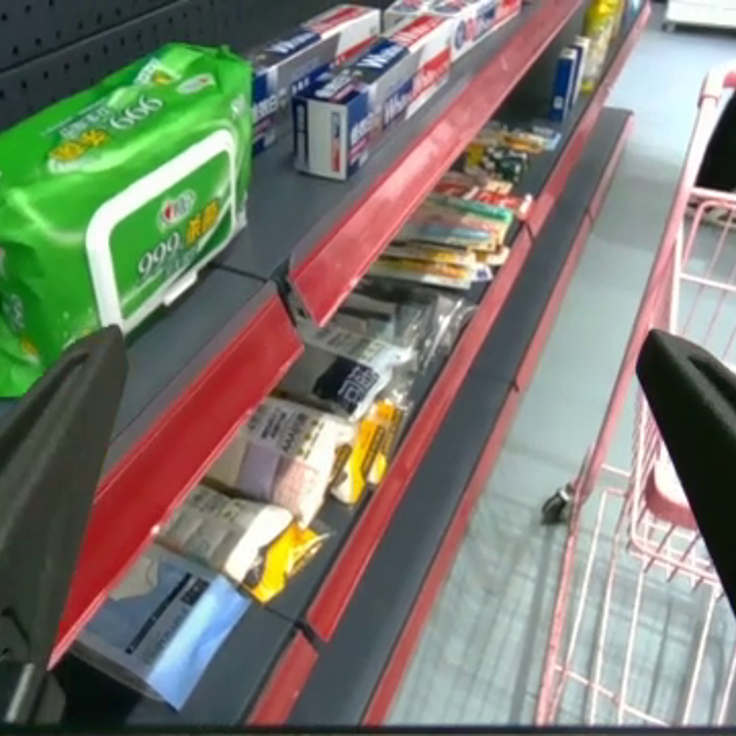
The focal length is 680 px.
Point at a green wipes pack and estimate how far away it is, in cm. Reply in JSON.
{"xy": [93, 195], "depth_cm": 29.8}
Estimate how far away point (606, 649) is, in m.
1.175
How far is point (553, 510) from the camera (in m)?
1.322
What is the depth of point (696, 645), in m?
1.187
